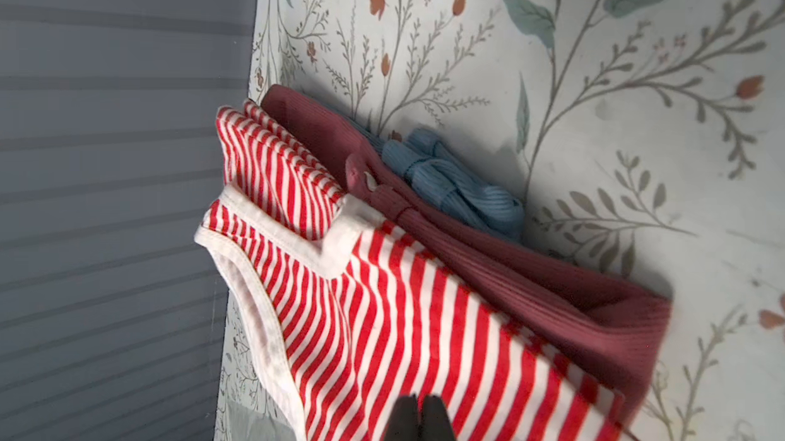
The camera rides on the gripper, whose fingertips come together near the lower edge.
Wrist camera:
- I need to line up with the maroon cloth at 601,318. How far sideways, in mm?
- 54 millimetres to the right
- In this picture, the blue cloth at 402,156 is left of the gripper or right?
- left
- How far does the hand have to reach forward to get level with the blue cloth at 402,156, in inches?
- 4.6 inches
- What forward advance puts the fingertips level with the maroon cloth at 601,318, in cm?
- 3.9 centimetres
